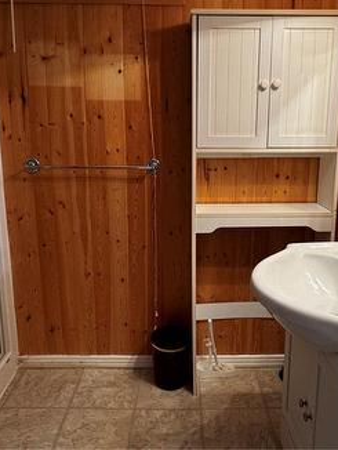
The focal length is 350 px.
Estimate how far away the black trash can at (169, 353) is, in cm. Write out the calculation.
Opposite edges: (168, 323), (173, 390)
True size ≈ 35.5 cm
Size in pixels = sqrt((173 - 168)^2 + (390 - 323)^2) = 67 px
Distance = focal length * true size / size in pixels = 350 * 35.5 / 67 = 185.4 cm
